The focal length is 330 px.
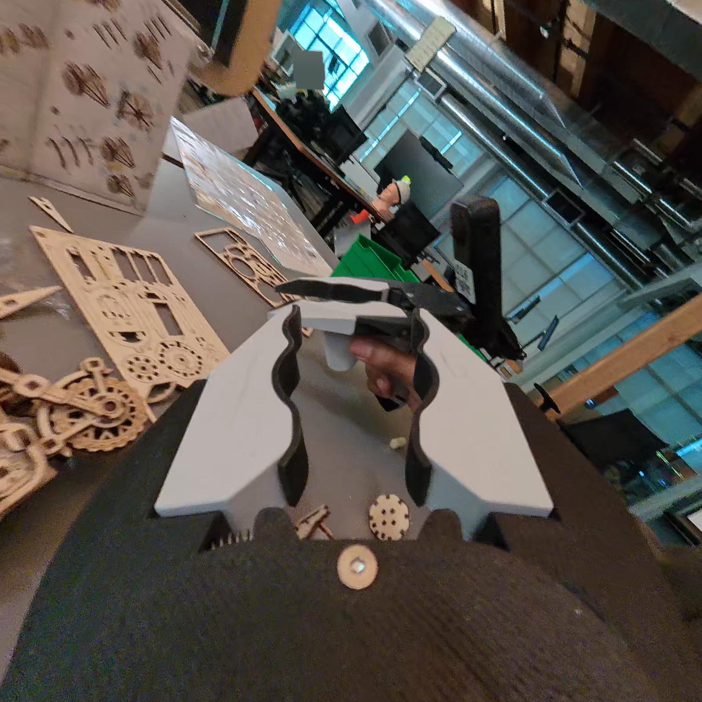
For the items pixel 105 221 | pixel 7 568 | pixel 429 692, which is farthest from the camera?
pixel 105 221

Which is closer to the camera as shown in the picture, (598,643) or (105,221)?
(598,643)

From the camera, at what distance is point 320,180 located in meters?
2.592

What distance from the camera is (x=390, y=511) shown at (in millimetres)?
269

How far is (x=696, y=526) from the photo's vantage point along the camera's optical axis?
23.12 inches

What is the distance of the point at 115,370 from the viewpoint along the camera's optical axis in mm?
204

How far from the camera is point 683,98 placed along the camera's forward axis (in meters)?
2.817

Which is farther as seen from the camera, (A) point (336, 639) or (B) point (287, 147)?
(B) point (287, 147)

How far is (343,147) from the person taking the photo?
2840 millimetres

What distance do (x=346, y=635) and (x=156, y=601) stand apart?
0.027 meters

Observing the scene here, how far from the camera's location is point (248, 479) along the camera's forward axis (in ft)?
0.223

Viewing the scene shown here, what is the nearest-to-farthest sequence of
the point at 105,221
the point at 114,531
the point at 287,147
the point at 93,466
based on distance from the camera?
the point at 114,531 → the point at 93,466 → the point at 105,221 → the point at 287,147

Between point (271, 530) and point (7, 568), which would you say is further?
point (7, 568)

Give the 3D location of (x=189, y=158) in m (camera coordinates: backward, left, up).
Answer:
(-0.496, 0.240, 0.290)

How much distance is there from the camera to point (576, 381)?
95.25 inches

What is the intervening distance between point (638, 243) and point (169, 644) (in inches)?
227.88

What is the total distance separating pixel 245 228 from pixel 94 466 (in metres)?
0.395

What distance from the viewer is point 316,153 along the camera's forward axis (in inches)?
95.42

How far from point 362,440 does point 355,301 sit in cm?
14.3

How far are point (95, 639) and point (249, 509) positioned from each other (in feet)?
0.082

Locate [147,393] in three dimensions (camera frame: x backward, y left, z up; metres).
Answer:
(-0.203, 0.120, -0.024)

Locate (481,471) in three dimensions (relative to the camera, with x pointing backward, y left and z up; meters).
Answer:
(-0.069, -0.027, -0.025)

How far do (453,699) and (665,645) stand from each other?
32mm
